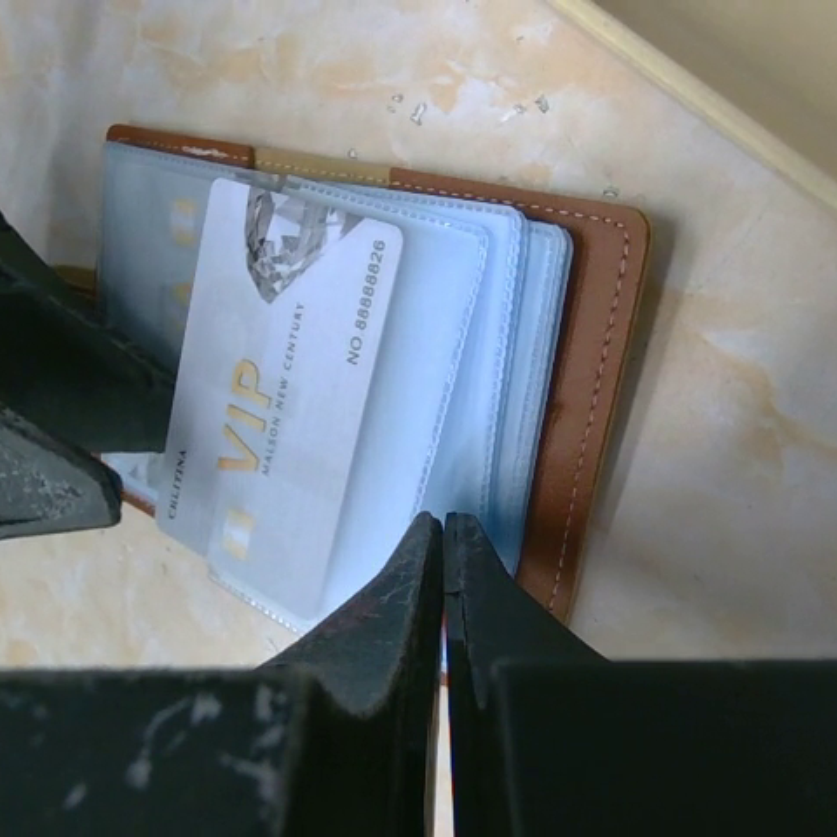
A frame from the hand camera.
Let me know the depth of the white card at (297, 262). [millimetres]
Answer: about 155 millimetres
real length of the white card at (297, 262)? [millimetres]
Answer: about 89 millimetres
